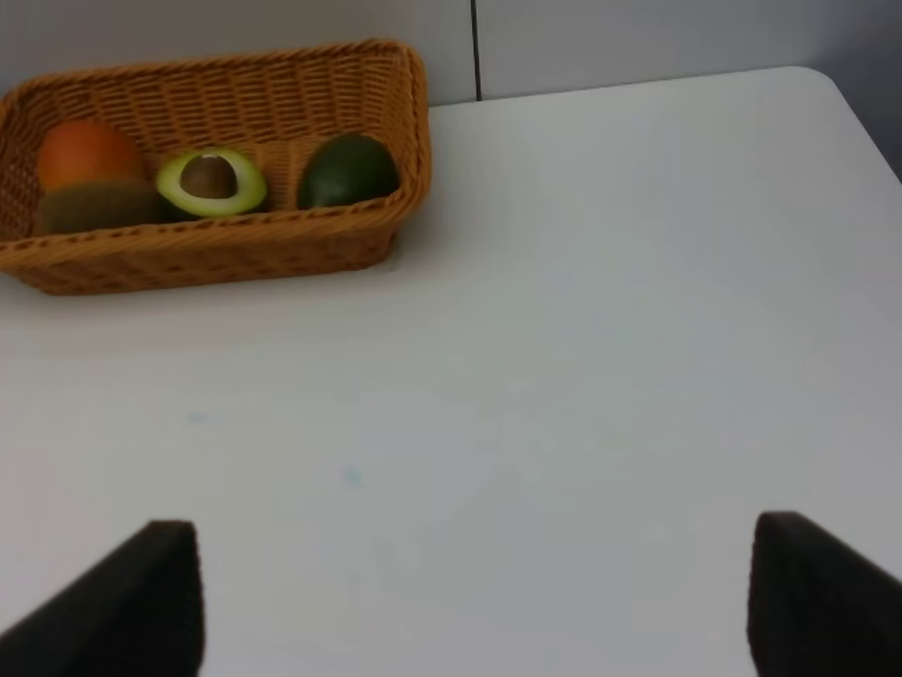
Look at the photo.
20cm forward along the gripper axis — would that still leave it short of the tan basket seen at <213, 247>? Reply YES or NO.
YES
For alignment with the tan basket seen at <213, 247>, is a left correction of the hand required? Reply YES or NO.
YES
